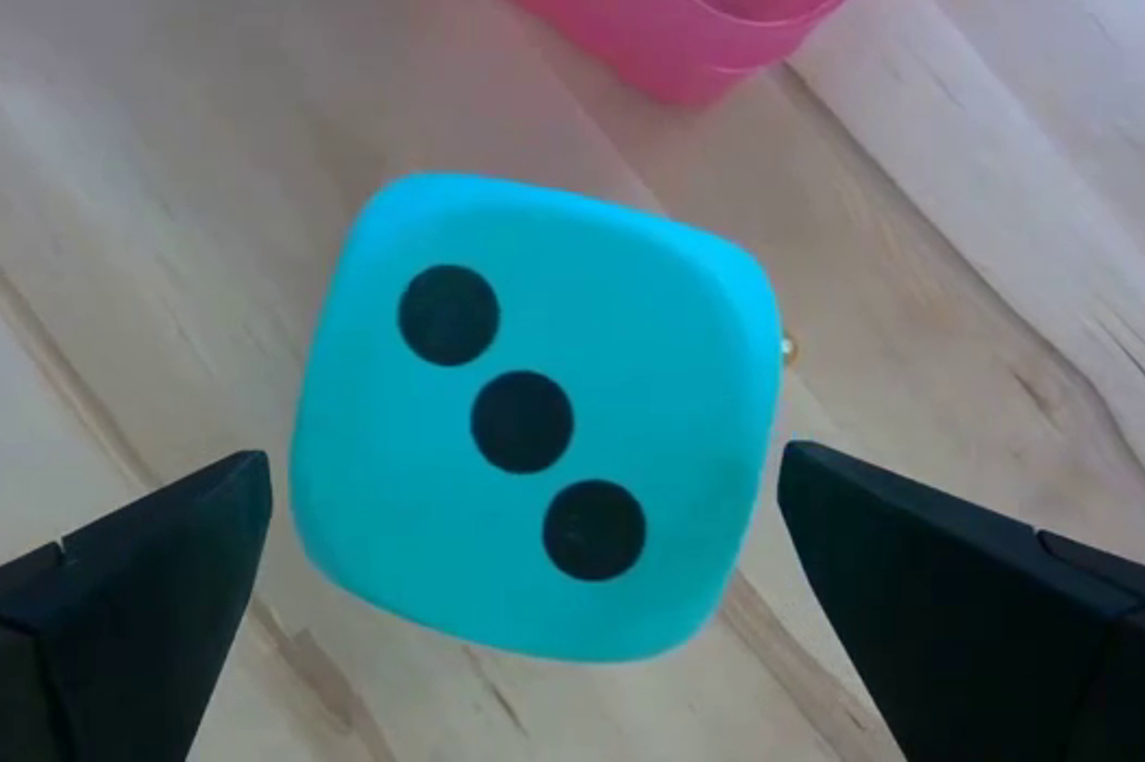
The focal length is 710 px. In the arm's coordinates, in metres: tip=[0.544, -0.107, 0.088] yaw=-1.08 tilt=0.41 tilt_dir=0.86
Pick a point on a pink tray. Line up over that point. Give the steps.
Pink tray: at (684, 33)
Where the gripper would land: (545, 476)
Gap right in the picture ≈ 0.026 m
Gap up in the picture ≈ 0.086 m
Picture right, in the arm's axes = (cos(yaw), sin(yaw)) = (cos(-1.08), sin(-1.08)) = (0.471, -0.882)
Picture up, in the arm's axes = (-sin(yaw), cos(yaw)) = (0.882, 0.471)
Move = gap right × picture right + gap up × picture up = 0.026 × (0.471, -0.882) + 0.086 × (0.882, 0.471) = (0.088, 0.018) m
New position = tip + move = (0.544, -0.107) + (0.088, 0.018) = (0.632, -0.089) m
Distance to move = √(0.088² + 0.018²) = 0.090 m
Lined up before moving (within 0.02 m)? 0.090 ≥ 0.02, so no
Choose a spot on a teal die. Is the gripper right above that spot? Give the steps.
Teal die: at (534, 421)
Where the gripper would land: (545, 476)
Gap right in the picture ≈ -0.002 m
Gap up in the picture ≈ 0.009 m
Picture right, in the arm's axes = (cos(yaw), sin(yaw)) = (cos(-1.08), sin(-1.08)) = (0.471, -0.882)
Picture up, in the arm's axes = (-sin(yaw), cos(yaw)) = (0.882, 0.471)
Move = gap right × picture right + gap up × picture up = -0.002 × (0.471, -0.882) + 0.009 × (0.882, 0.471) = (0.007, 0.006) m
New position = tip + move = (0.544, -0.107) + (0.007, 0.006) = (0.551, -0.101) m
Distance to move = √(0.007² + 0.006²) = 0.009 m
Lined up (within 0.02 m)? 0.009 < 0.02, so yes
